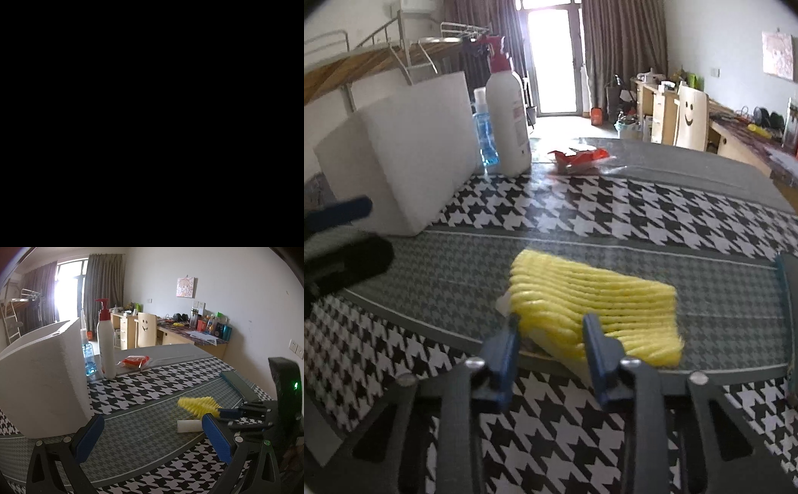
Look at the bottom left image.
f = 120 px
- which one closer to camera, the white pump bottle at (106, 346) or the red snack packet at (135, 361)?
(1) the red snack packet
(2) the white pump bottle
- 2
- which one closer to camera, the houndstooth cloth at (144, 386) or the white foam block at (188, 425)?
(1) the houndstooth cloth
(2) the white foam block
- 2
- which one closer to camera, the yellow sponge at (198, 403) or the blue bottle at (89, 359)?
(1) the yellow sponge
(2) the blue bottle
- 1
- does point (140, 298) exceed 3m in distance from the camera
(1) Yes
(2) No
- 2
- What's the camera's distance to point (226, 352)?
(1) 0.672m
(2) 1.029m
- 2
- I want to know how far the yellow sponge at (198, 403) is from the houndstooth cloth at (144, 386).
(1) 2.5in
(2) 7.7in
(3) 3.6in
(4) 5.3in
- 4
